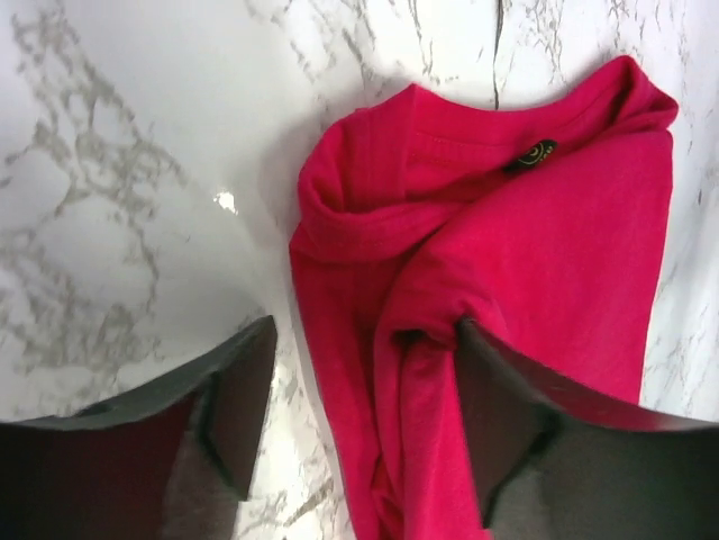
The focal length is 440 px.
Is the red cloth at 418,235 past the 20 millimeters mark from the gripper's fingertips when measured in a straight line? Write 1 for yes and 0 for no. 1
The red cloth at 418,235: which way does the small dark neck label have to move to get there, right or left? Left
To put the small dark neck label at the red cloth at 418,235, which way in the frame must it move? Answer with up or down. Down
